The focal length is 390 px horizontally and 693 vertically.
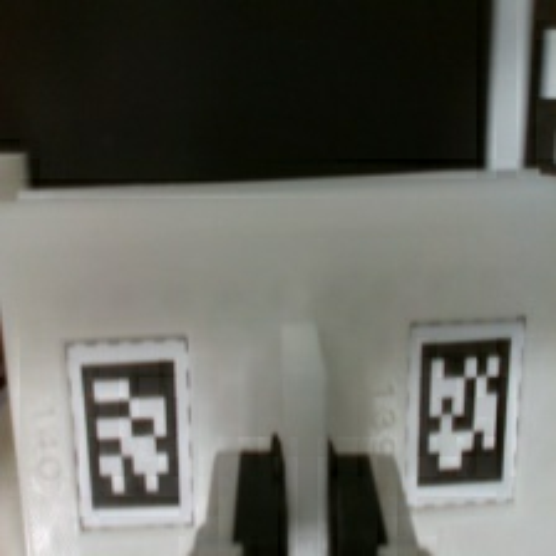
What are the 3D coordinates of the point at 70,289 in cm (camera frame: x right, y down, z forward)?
(-4.4, 0.2, 8.3)

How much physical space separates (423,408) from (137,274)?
64 millimetres

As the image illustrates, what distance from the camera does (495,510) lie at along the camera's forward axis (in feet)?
0.294

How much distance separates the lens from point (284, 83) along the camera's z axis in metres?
0.131

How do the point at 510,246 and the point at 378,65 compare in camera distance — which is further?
the point at 378,65

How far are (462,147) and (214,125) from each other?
0.084 meters

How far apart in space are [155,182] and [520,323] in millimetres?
111

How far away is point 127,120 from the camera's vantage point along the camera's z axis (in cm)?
13.4

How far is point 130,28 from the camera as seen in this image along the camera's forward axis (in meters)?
0.130

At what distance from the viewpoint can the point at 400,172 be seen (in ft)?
0.444

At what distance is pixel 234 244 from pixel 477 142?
0.307 feet

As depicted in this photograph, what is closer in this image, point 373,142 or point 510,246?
point 510,246

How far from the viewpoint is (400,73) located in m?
0.130

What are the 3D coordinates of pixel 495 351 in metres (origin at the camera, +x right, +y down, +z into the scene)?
(0.046, 0.010, 0.086)

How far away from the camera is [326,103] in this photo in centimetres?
13.2

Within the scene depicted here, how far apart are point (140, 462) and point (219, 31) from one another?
0.267 ft

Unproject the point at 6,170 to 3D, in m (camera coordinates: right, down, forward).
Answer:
(-0.092, -0.019, 0.131)

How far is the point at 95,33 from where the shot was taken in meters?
0.131

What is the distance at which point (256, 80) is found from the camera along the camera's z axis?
131 millimetres

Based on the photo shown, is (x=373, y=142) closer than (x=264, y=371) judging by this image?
No
